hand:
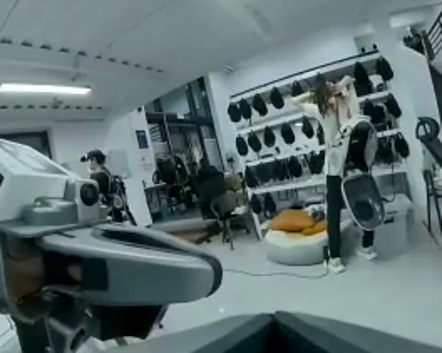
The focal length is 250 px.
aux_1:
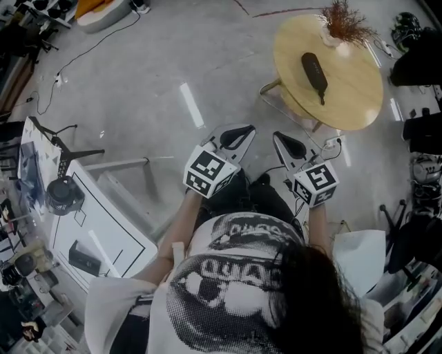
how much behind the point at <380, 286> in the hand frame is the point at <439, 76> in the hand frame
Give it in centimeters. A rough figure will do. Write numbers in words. two hundred seventy-two centimetres
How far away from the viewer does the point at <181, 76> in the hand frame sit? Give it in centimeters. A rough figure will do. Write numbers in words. four hundred thirty-one centimetres
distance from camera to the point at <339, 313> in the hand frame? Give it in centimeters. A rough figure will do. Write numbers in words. one hundred twenty-eight centimetres
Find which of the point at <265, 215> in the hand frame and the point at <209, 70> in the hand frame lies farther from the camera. the point at <209, 70> in the hand frame
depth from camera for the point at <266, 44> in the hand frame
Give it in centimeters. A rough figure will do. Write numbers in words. three hundred sixty-three centimetres
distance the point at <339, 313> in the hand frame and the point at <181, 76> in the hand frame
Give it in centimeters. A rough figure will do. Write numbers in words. four hundred twenty-two centimetres
